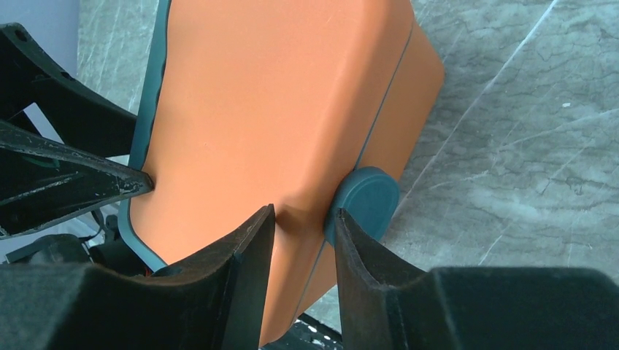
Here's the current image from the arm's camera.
<question>need distance point (166, 83) to point (125, 103)
(A) 373 millimetres
(B) 199 millimetres</question>
<answer>A</answer>
<question>need distance point (531, 63) to point (207, 17)
(A) 220 millimetres
(B) 135 millimetres</question>
<answer>A</answer>
<question>need distance point (321, 327) to point (22, 67)
(A) 331 millimetres
(B) 733 millimetres
(C) 1091 millimetres
(D) 492 millimetres</question>
<answer>A</answer>
<question>what depth is point (531, 63) at
(A) 441 millimetres
(B) 224 millimetres
(C) 866 millimetres
(D) 1702 millimetres</question>
<answer>B</answer>
<question>Looking at this photo, what's the depth of point (321, 327)?
(A) 652 millimetres
(B) 1273 millimetres
(C) 2486 millimetres
(D) 334 millimetres</question>
<answer>D</answer>
